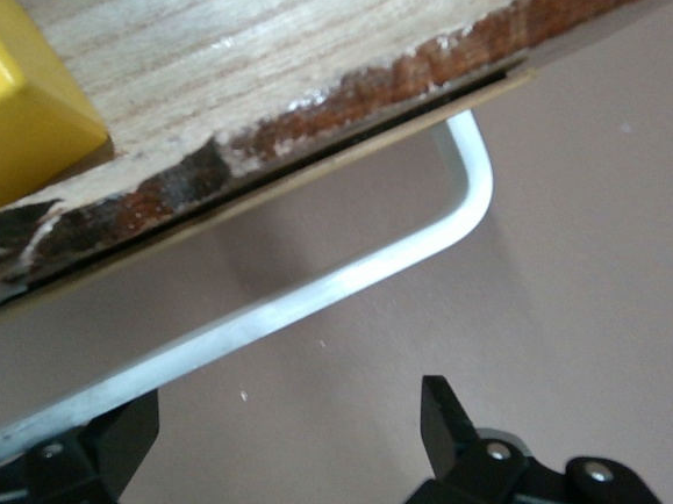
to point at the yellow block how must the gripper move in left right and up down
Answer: Aligning the claw with the yellow block in the gripper frame takes 0.075 m to the left and 0.096 m up.
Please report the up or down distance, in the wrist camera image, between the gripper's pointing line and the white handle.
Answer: In the end effector frame, the vertical misalignment between the approach axis and the white handle is 0.089 m up.
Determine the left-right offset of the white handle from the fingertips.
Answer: The left/right displacement of the white handle relative to the tool tip is 0.052 m to the right.
